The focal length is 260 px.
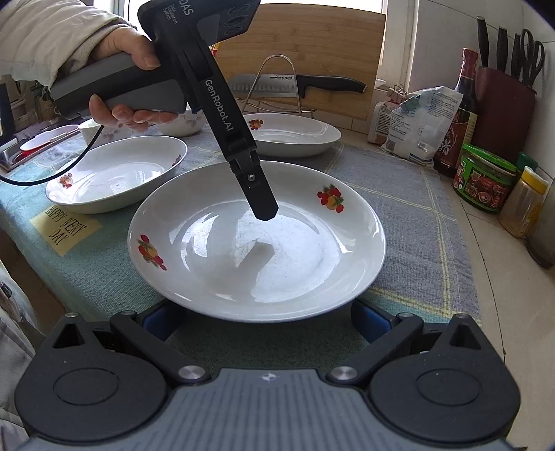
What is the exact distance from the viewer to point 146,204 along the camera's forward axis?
17.9 cm

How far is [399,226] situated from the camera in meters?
0.234

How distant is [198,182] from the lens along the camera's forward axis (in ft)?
0.732

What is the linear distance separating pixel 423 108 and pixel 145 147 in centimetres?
44.9

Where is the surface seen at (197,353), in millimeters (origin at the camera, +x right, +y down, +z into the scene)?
(-39, 64, 129)

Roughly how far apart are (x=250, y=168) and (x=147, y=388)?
0.130 meters

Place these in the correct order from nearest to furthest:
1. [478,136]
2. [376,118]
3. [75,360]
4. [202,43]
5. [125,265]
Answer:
[75,360]
[202,43]
[125,265]
[478,136]
[376,118]

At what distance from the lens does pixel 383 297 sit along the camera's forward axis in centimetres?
16.5

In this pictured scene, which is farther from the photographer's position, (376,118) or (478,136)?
(376,118)

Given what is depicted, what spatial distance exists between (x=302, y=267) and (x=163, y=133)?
14.93 inches

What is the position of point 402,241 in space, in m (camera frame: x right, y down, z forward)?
(0.123, 0.004, 0.215)

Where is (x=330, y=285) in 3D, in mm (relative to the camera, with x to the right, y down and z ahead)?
(37, 28, 149)

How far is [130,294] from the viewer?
0.155 metres

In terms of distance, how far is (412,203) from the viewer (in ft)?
0.899

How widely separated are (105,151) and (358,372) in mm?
388

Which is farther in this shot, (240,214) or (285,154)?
(285,154)

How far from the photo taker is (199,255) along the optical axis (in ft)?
0.563

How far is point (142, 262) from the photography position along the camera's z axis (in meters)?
0.133

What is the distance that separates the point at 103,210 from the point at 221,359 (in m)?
0.179

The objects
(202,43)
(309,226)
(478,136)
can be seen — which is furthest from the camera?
(478,136)

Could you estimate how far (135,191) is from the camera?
0.677 feet

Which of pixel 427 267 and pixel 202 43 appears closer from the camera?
pixel 202 43

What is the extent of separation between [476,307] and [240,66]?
0.572m
